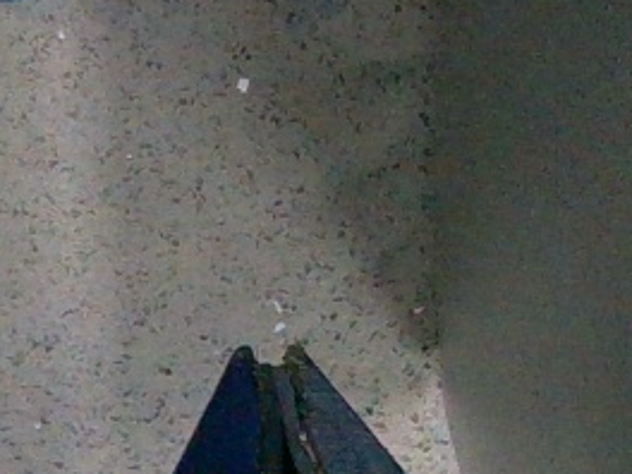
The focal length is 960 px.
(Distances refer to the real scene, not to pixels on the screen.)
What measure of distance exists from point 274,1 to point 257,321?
9.7cm

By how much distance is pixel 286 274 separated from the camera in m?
0.29

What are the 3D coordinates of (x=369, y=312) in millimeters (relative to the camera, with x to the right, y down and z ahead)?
(15, 22, 286)

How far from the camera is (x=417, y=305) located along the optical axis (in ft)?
0.93

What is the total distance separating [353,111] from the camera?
0.907 feet

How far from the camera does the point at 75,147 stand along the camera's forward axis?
0.993ft

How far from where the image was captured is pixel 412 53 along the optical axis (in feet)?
0.88

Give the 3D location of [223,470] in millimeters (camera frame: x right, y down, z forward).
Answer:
(-8, 19, 80)

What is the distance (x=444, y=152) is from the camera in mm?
258

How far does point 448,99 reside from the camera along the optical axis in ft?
0.82

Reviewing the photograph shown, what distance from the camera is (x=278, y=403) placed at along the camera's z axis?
0.09 metres

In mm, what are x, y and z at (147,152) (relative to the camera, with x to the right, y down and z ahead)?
(-53, -27, 296)

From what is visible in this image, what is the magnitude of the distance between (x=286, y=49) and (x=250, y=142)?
30mm

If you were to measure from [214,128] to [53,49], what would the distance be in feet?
0.20

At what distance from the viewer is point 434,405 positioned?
11.29 inches
